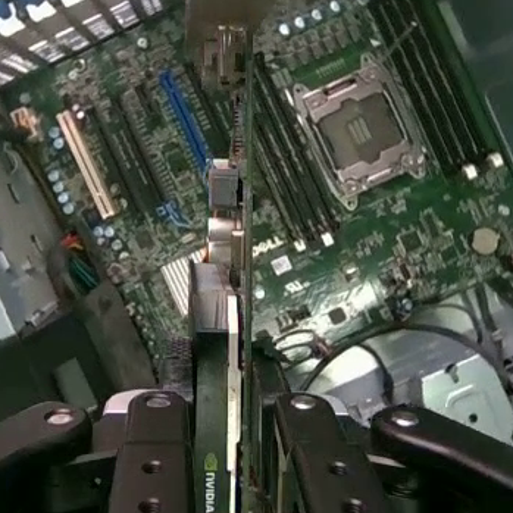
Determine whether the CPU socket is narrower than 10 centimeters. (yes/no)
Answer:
Yes
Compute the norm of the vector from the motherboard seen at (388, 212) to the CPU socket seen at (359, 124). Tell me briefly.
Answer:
Around 7.0 centimeters, point to point.
